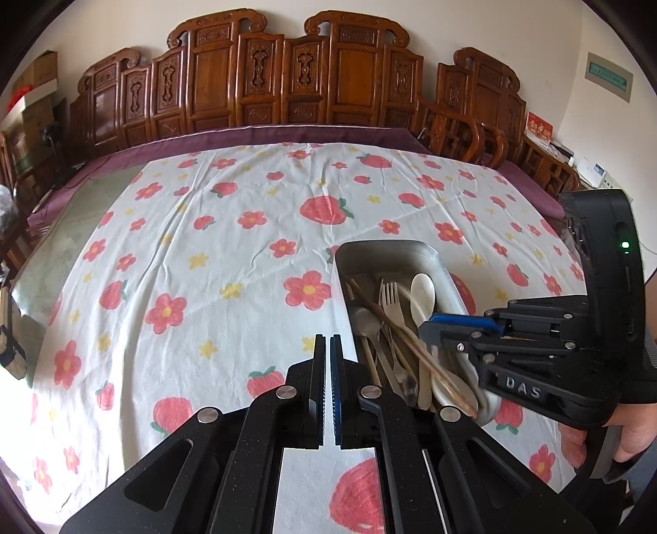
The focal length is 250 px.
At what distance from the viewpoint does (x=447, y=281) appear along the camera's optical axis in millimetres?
249

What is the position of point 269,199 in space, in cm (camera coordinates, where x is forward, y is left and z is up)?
(39.9, 9.7, 13.4)

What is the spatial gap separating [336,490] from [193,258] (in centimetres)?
31.3

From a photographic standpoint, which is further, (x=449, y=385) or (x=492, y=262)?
(x=492, y=262)

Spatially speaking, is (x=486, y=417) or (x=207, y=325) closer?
(x=486, y=417)

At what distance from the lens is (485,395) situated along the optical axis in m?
0.181

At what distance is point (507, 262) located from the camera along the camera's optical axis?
0.358 metres

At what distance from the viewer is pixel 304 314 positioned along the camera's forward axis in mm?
267

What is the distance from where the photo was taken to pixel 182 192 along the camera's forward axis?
1.334 feet

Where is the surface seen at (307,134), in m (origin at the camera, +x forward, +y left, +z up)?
(0.926, 0.085, 0.606)

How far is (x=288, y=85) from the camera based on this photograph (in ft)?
3.022

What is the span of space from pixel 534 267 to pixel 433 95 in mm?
1193

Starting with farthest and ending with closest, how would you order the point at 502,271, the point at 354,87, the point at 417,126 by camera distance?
the point at 417,126, the point at 354,87, the point at 502,271

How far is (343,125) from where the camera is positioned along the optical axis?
1072 millimetres

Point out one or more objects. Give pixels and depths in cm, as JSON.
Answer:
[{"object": "brown chopstick", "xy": [394, 321], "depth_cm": 25.4}, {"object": "metal tray", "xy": [410, 249], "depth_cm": 28.2}, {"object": "tablecloth", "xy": [214, 255], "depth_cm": 31.0}, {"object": "metal spoon", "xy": [365, 325], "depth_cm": 25.0}]

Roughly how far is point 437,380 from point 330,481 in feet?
0.429

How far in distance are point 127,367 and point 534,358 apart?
13.68 inches

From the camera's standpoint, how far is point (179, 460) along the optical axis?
48mm
